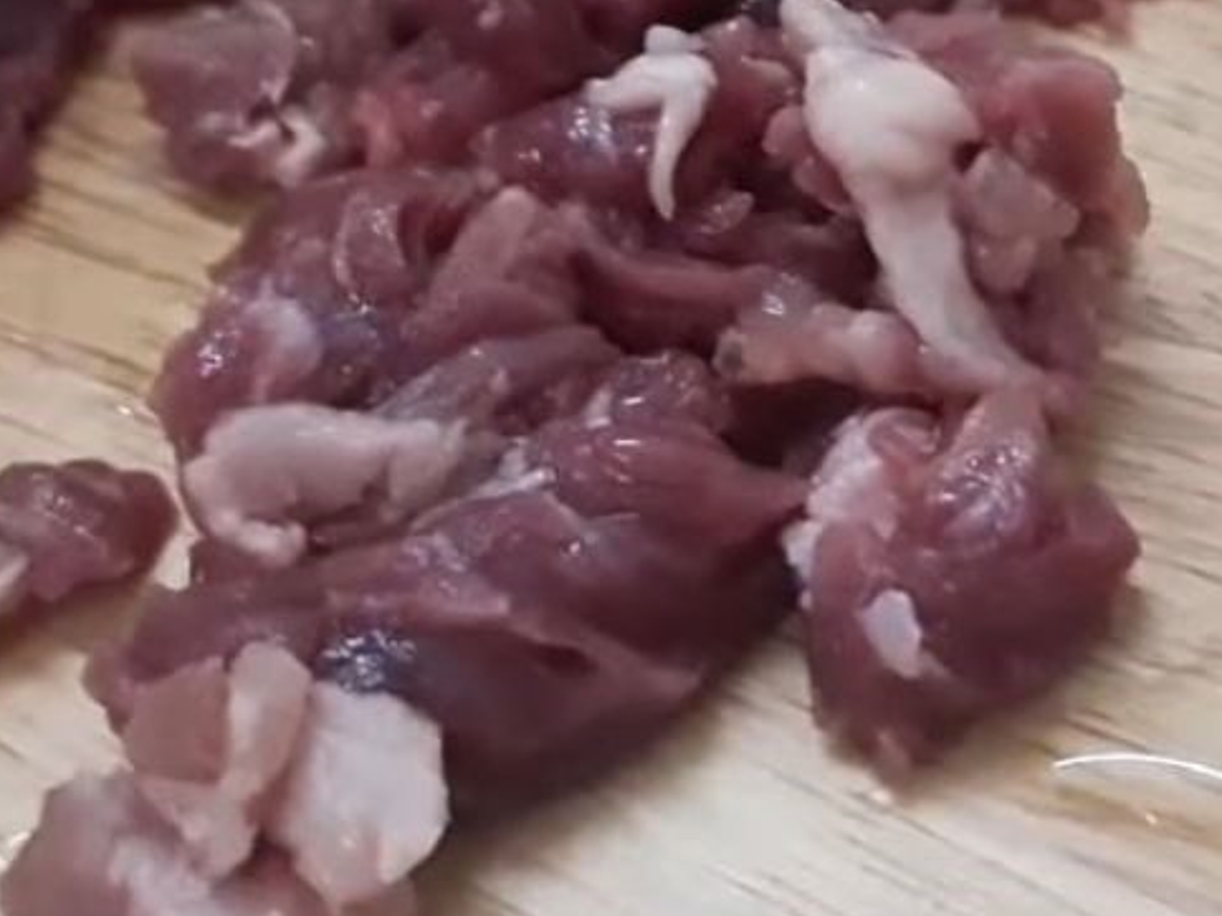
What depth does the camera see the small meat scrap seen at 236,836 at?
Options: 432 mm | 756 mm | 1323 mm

432 mm

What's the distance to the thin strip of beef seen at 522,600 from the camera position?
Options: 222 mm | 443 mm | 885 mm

443 mm

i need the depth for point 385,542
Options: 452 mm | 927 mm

452 mm

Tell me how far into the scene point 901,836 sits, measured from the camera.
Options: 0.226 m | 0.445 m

0.445 m

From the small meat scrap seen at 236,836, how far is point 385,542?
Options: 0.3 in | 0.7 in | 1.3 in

1.3 in

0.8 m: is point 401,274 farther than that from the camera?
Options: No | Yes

No

